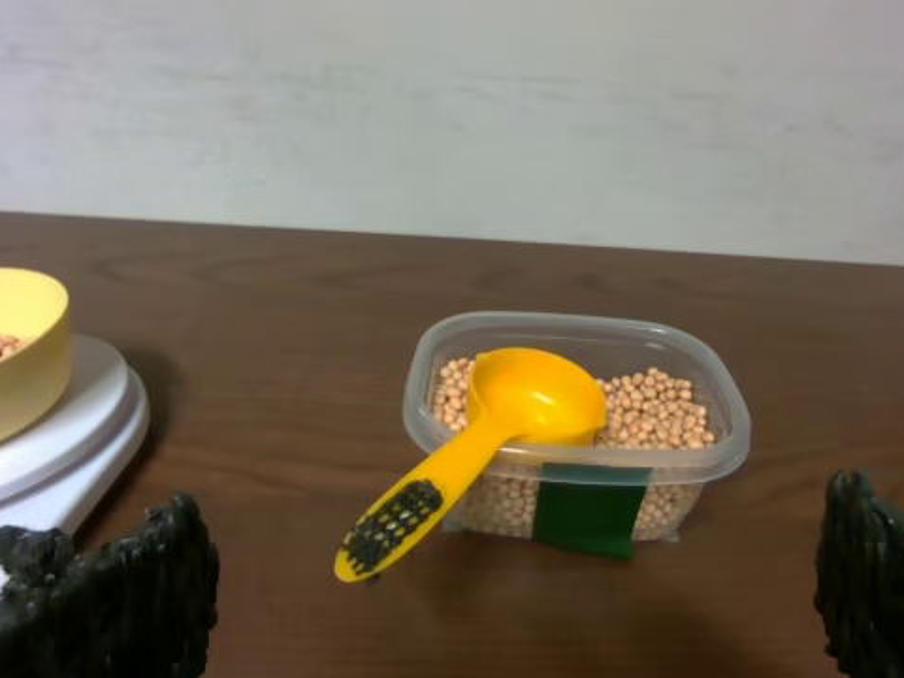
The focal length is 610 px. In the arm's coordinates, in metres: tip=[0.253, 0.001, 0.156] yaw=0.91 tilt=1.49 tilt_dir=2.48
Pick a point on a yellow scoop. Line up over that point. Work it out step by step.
Yellow scoop: at (537, 403)
Spot straight below the gripper: below the image
Gap right in the image ~ 0.021 m
Gap up in the image ~ 0.172 m
Image right, in the arm's axes = (cos(yaw), sin(yaw)) = (cos(0.91), sin(0.91)) = (0.614, 0.790)
Image up, in the arm's axes = (-sin(yaw), cos(yaw)) = (-0.790, 0.614)
Move = gap right * image right + gap up * image up = 0.021 * (0.614, 0.790) + 0.172 * (-0.790, 0.614) = (-0.123, 0.122) m
Goal = tip + move = (0.253, 0.001) + (-0.123, 0.122) = (0.130, 0.123) m
Length of the move = sqrt((-0.123)**2 + 0.122**2) = 0.173 m
Already lined up (within 0.02 m)? 0.173 >= 0.02, so no
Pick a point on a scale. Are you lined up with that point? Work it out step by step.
Scale: at (31, 483)
Spot straight below the gripper: below the image
Gap right in the image ~ -0.205 m
Gap up in the image ~ 0.136 m
Image right, in the arm's axes = (cos(yaw), sin(yaw)) = (cos(0.91), sin(0.91)) = (0.614, 0.790)
Image up, in the arm's axes = (-sin(yaw), cos(yaw)) = (-0.790, 0.614)
Move = gap right * image right + gap up * image up = -0.205 * (0.614, 0.790) + 0.136 * (-0.790, 0.614) = (-0.233, -0.078) m
Goal = tip + move = (0.253, 0.001) + (-0.233, -0.078) = (0.020, -0.077) m
Length of the move = sqrt((-0.233)**2 + (-0.078)**2) = 0.246 m
Lined up (within 0.02 m)? 0.246 >= 0.02, so no
